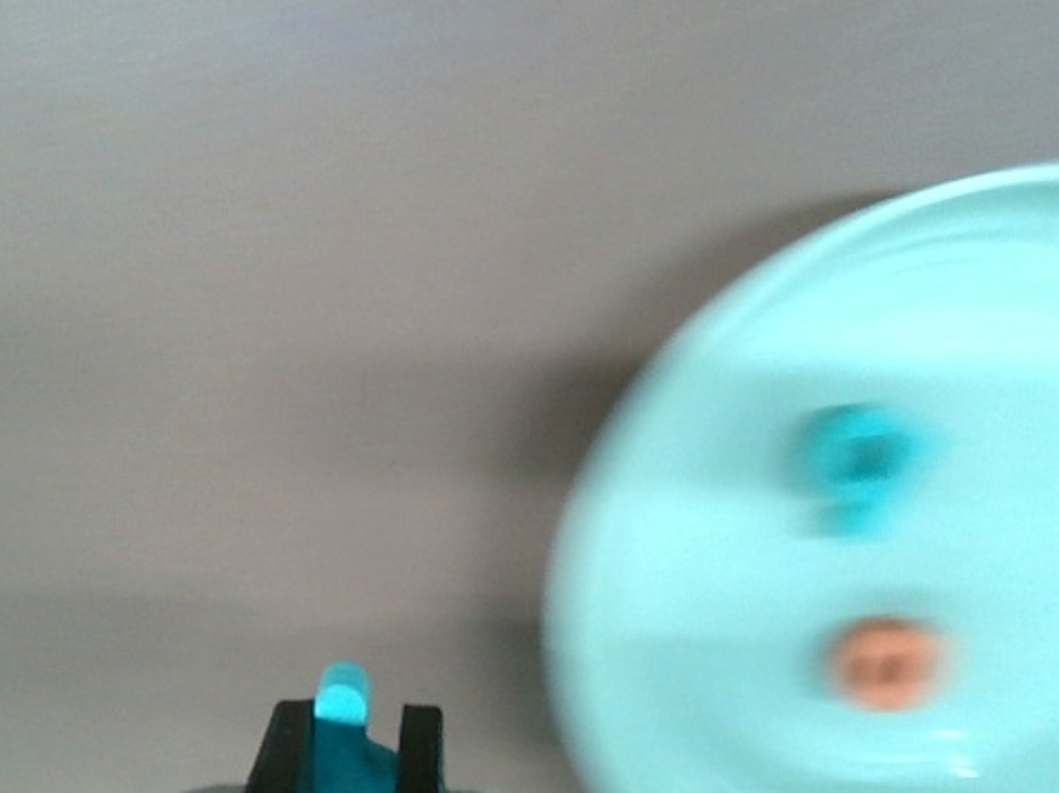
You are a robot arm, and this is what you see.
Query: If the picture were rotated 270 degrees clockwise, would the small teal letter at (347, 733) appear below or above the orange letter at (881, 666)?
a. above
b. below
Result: b.
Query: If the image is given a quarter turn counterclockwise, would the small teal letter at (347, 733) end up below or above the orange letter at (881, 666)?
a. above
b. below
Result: b.
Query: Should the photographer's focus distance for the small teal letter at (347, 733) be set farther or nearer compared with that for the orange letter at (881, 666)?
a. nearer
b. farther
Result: a.
